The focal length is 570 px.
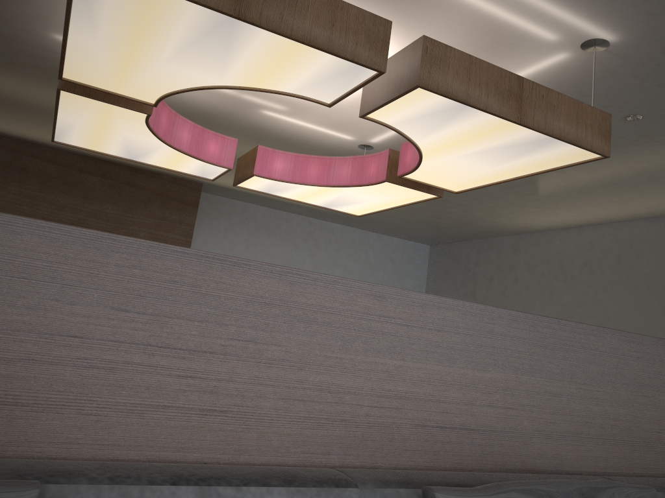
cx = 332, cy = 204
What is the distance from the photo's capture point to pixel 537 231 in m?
7.19

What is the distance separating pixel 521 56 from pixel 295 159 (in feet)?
5.59

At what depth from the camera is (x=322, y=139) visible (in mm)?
4913

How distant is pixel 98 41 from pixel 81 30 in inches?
3.2

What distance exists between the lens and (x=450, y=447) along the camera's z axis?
1.32 meters

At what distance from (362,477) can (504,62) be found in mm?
2667

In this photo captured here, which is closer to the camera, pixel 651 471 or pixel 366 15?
pixel 651 471

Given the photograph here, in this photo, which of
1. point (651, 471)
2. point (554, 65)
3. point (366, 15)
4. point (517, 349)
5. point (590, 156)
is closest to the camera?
point (517, 349)

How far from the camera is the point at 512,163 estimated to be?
3080 millimetres

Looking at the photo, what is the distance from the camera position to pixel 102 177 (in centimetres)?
661

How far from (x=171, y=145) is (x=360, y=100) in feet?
4.34

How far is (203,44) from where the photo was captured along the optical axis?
222 centimetres

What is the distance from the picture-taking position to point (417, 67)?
2.32 meters

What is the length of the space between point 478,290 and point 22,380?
7.53m

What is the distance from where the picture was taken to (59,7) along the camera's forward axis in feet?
10.9

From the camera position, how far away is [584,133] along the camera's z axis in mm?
2708

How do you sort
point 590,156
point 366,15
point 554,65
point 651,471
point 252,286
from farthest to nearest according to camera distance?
point 554,65
point 590,156
point 366,15
point 651,471
point 252,286

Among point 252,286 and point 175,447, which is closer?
point 175,447

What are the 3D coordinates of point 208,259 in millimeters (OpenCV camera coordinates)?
(-244, 110, 1125)

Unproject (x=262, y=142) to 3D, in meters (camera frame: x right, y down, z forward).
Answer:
(-0.64, -0.56, 5.24)

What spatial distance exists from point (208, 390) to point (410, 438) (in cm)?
48

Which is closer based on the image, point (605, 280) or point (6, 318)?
point (6, 318)

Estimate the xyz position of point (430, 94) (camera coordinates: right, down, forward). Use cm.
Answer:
(41, -45, 239)
